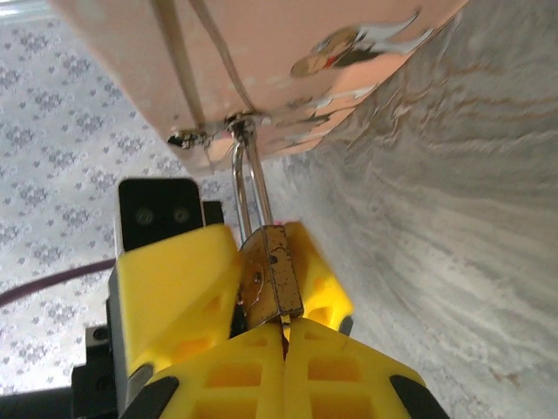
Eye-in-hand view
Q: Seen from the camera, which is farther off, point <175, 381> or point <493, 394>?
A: Point <493, 394>
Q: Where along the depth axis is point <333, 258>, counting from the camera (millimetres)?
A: Roughly 257 millimetres
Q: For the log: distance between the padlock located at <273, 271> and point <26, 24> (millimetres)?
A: Roughly 836 millimetres
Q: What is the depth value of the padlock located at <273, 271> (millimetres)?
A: Roughly 90 millimetres
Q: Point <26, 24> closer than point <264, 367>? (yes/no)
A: No
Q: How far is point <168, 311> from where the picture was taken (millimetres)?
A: Roughly 83 millimetres
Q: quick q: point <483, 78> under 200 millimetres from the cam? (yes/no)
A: Yes
